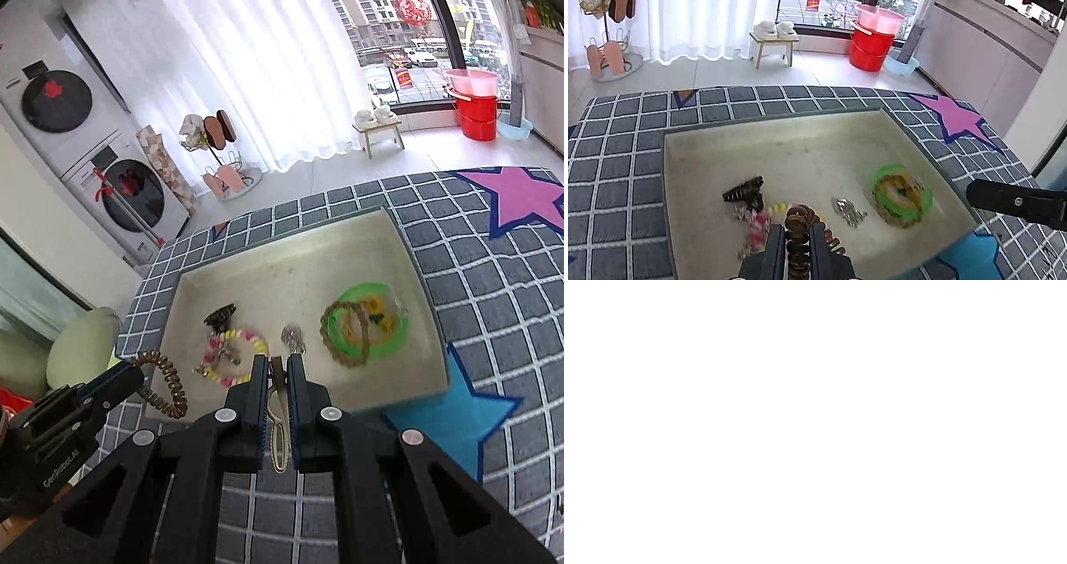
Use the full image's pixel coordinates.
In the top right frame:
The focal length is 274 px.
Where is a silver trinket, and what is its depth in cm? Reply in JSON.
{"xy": [847, 212], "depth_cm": 26.1}
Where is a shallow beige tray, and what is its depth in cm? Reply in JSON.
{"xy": [715, 170], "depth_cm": 28.0}
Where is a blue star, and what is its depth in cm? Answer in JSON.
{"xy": [977, 267], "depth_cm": 23.9}
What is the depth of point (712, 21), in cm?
153.6
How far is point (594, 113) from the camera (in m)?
0.31
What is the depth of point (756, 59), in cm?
165.9
